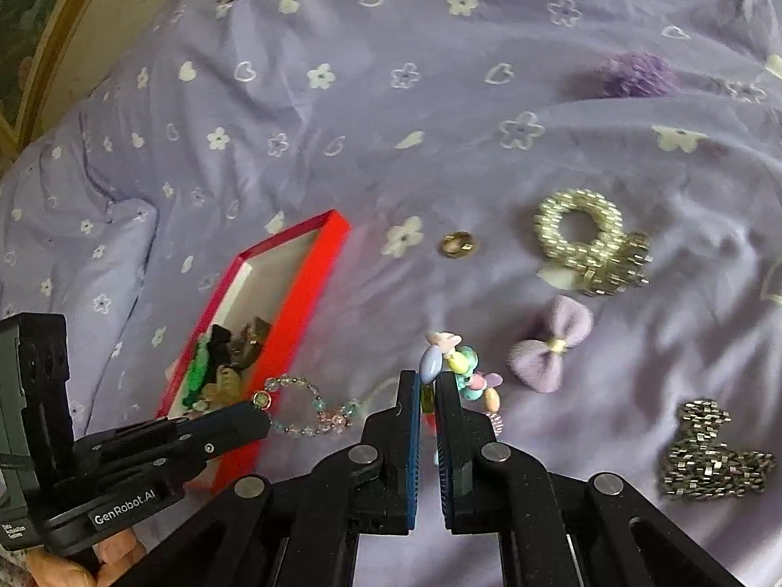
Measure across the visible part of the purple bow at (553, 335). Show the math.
Actual size ≈ 5.0 cm
Edge pixels: (526, 386), (573, 299)
Apparent size = √((573 − 526)² + (386 − 299)²) = 99 px
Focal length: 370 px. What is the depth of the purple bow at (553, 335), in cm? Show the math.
Distance = focal length × actual size ÷ apparent size = 370 × 5.0 ÷ 99 = 18.7 cm
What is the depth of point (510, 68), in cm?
38.5
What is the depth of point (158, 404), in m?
0.375
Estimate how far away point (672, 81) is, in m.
0.240
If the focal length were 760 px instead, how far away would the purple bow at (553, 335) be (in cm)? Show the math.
Distance = focal length × actual size ÷ apparent size = 760 × 5.0 ÷ 99 = 38.4 cm
